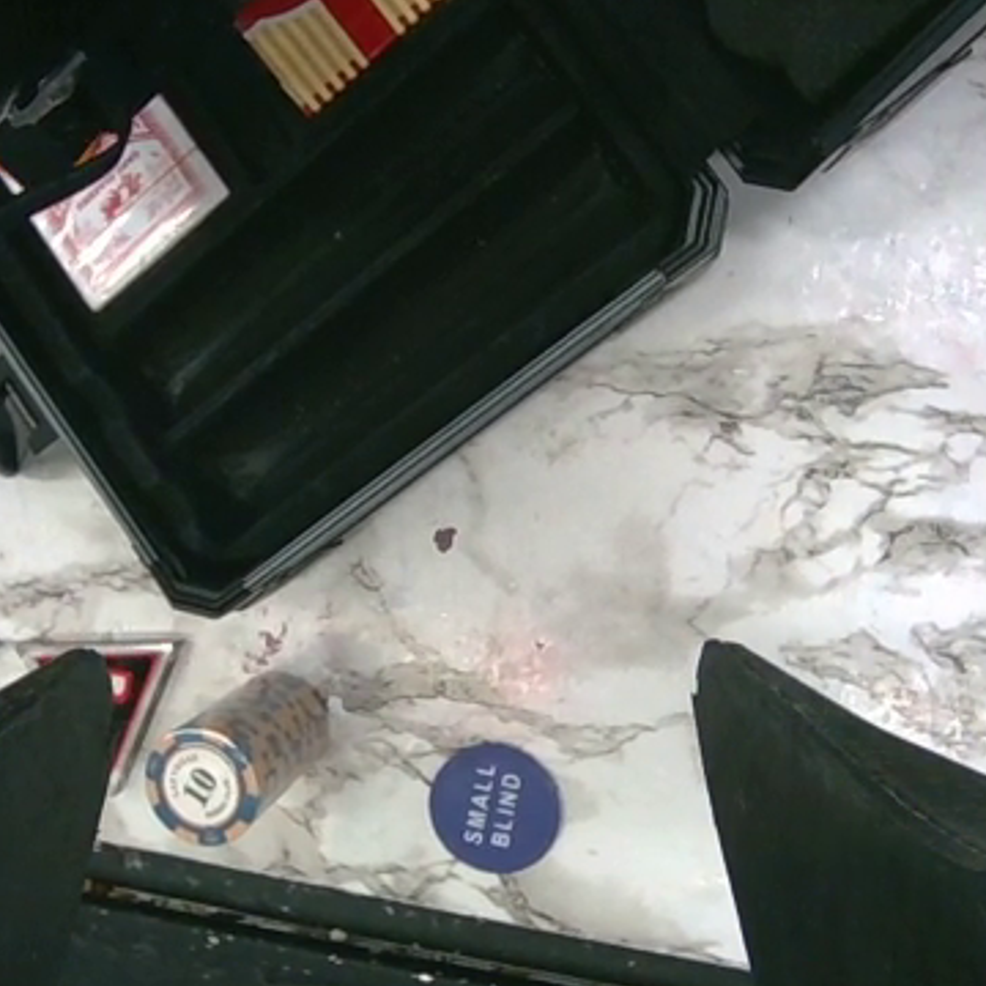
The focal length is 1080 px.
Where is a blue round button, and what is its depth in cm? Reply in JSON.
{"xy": [494, 795], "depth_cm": 38.7}
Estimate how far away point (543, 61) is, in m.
0.332
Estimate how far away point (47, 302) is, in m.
0.368
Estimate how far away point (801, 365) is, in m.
0.346
